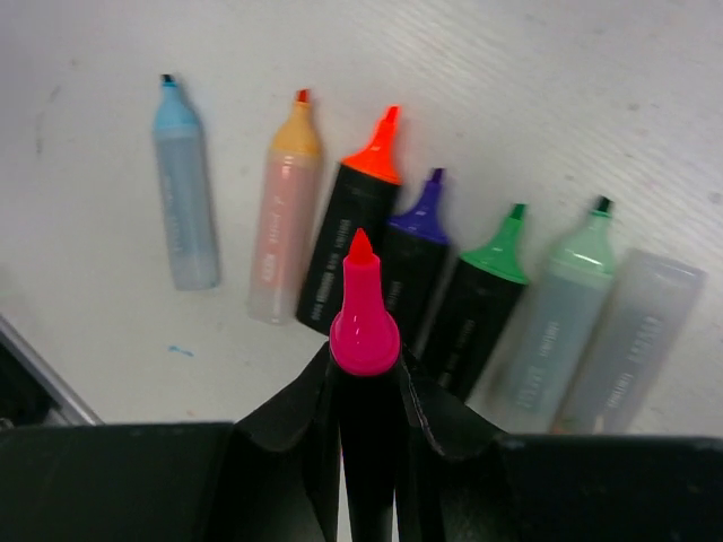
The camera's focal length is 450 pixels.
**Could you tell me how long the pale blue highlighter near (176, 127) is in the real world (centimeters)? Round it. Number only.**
10

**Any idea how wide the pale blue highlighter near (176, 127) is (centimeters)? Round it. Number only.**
2

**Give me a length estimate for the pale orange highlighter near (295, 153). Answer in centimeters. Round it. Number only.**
10

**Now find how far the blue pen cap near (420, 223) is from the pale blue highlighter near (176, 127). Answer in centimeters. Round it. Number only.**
12

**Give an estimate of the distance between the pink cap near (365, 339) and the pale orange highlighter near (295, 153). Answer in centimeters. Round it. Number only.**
11

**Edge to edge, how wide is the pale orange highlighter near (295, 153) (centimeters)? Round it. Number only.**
2

